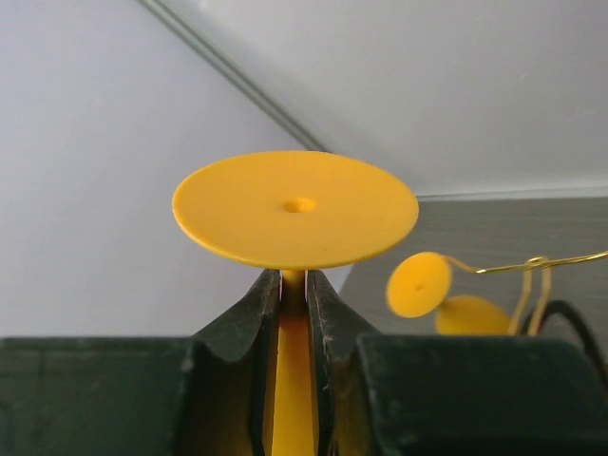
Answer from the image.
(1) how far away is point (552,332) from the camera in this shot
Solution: 50.4 cm
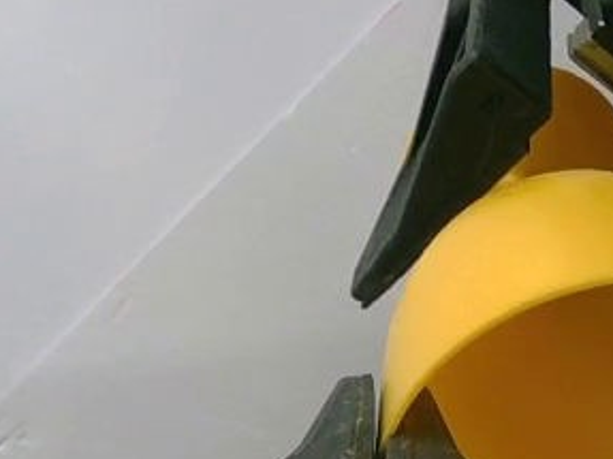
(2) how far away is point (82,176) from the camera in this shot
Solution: 65.2 cm
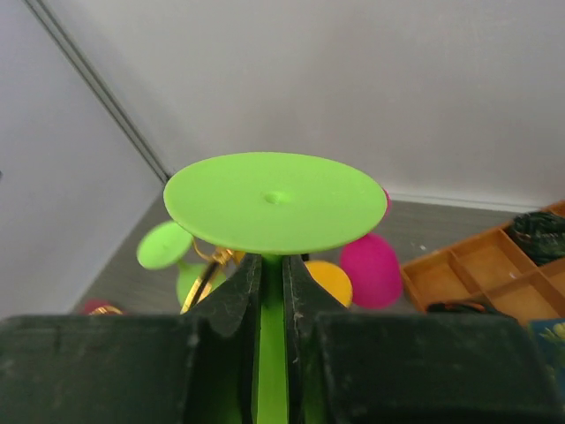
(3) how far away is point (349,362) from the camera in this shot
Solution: 3.2 cm
